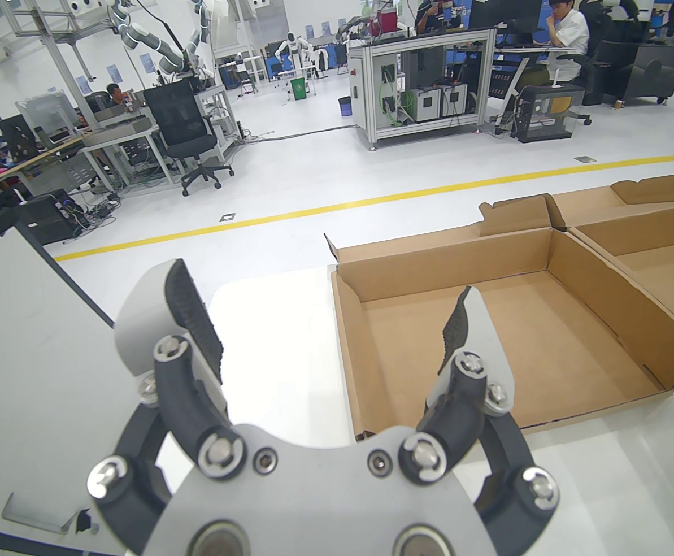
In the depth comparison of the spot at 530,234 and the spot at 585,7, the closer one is the spot at 530,234.
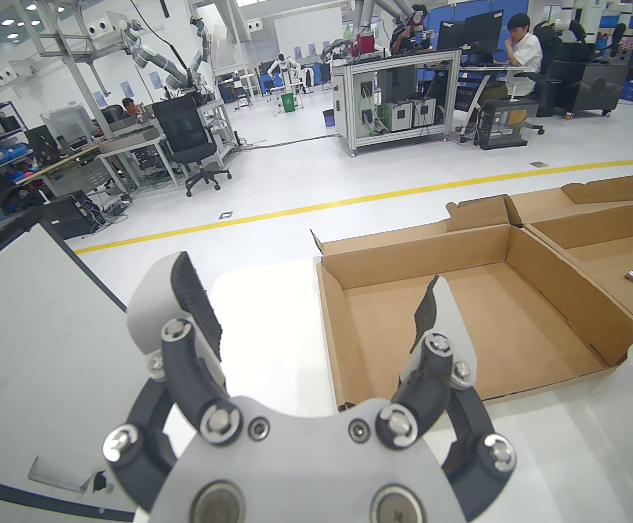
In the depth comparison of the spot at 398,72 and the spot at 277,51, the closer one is the spot at 398,72.
